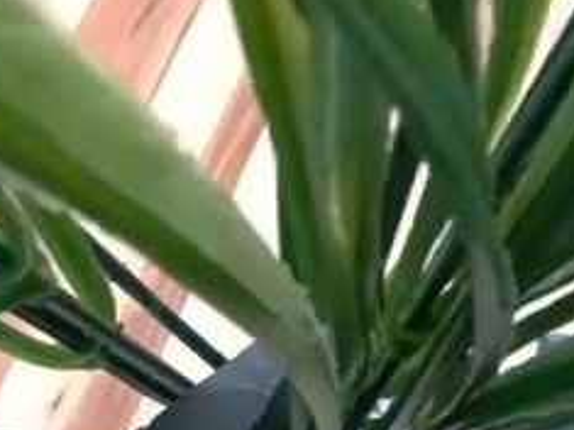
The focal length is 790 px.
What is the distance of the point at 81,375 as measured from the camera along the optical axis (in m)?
0.258

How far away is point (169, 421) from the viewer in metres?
0.078

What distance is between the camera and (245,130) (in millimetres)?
293

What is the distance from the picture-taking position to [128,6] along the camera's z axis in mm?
328

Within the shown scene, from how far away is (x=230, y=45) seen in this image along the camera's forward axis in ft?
1.025

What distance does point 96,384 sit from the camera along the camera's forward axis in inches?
10.07

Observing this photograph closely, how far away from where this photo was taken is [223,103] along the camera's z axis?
30.0 centimetres

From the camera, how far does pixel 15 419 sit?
255mm

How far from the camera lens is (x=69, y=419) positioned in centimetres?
25.2
